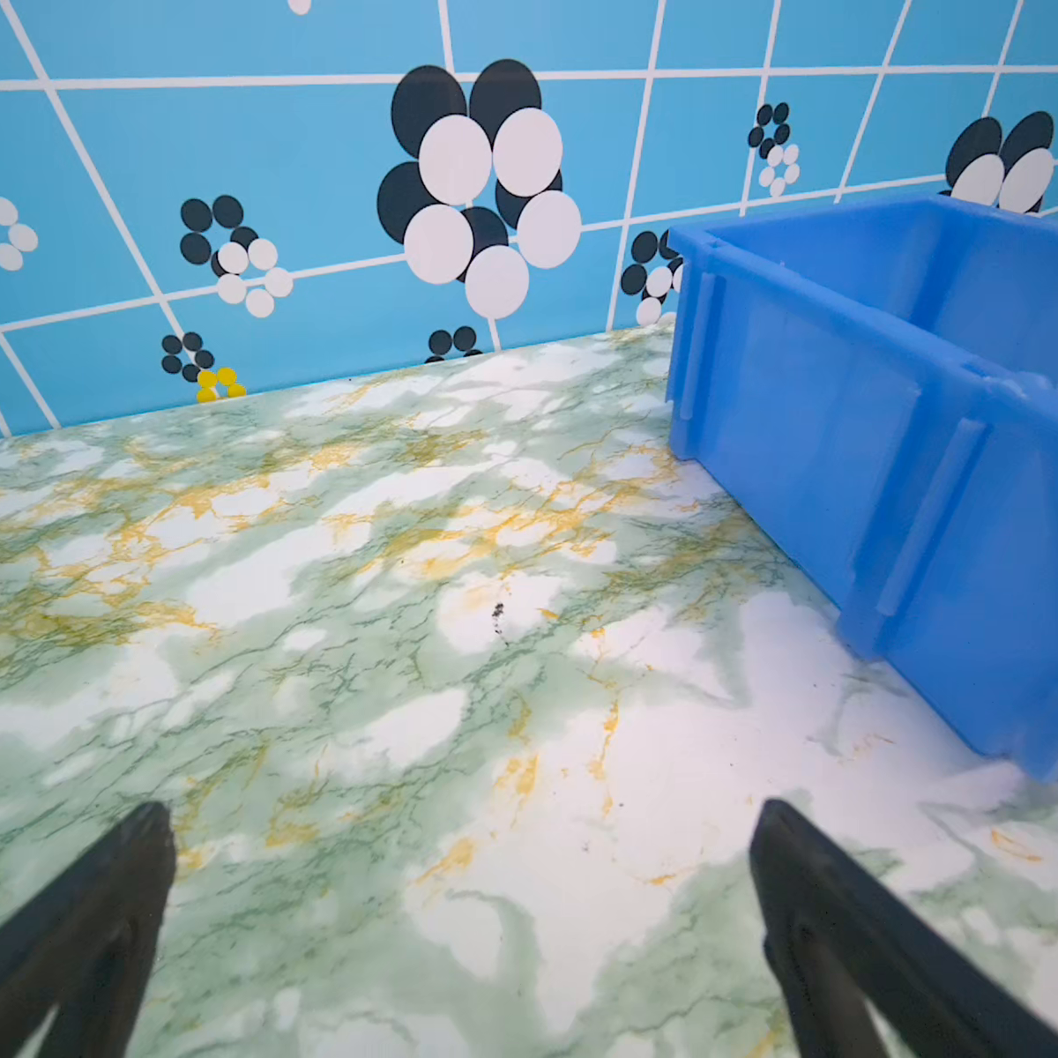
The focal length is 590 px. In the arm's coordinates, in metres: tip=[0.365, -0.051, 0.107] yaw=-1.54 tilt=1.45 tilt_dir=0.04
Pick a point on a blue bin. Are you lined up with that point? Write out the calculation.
Blue bin: pixel (970, 394)
Where the gripper would land if lowered vertically: (481, 1056)
Error right in the picture: about 0.148 m
Error up in the picture: about 0.100 m
Picture right, in the arm's axes = (cos(yaw), sin(yaw)) = (cos(-1.54), sin(-1.54)) = (0.031, -1.000)
Picture up, in the arm's axes = (-sin(yaw), cos(yaw)) = (1.000, 0.031)
Move = error right * picture right + error up * picture up = 0.148 * (0.031, -1.000) + 0.100 * (1.000, 0.031) = (0.105, -0.145) m
Target = tip + move = (0.365, -0.051) + (0.105, -0.145) = (0.470, -0.196) m
Distance to move = sqrt(0.105^2 + (-0.145)^2) = 0.179 m
Lined up (within 0.02 m)? 0.179 >= 0.02, so no
